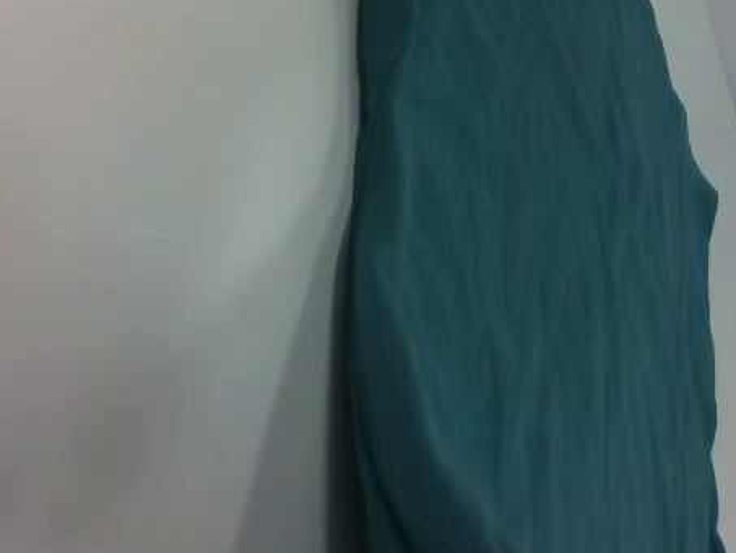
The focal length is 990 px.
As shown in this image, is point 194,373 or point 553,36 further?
point 553,36

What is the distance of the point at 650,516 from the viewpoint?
518 mm

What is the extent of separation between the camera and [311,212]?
0.843ft

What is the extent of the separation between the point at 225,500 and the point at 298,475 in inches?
1.12

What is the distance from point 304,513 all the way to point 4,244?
101 mm

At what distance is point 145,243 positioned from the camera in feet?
0.650

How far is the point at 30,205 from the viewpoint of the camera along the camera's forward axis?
17.3cm

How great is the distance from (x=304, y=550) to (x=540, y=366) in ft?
0.601

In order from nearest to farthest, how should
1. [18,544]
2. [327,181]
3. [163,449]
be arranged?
[18,544] < [163,449] < [327,181]

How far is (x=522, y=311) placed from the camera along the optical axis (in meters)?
0.386

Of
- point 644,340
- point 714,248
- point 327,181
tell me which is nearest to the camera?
point 327,181

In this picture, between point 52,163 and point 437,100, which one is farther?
point 437,100

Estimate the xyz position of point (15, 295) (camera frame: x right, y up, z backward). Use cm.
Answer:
(-5.9, -0.3, -16.8)

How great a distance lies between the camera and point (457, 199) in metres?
0.339

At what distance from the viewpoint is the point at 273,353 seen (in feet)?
0.763

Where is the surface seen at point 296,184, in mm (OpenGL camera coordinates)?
(-18, 23, -252)

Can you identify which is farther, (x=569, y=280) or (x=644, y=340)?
(x=644, y=340)

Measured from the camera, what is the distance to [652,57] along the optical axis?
708 mm

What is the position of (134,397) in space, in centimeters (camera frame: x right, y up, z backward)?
(-4.4, -2.3, -18.9)

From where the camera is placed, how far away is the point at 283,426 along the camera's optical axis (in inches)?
9.11

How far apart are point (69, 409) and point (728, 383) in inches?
30.30

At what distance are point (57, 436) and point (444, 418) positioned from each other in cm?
15.2

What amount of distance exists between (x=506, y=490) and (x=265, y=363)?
0.141 metres
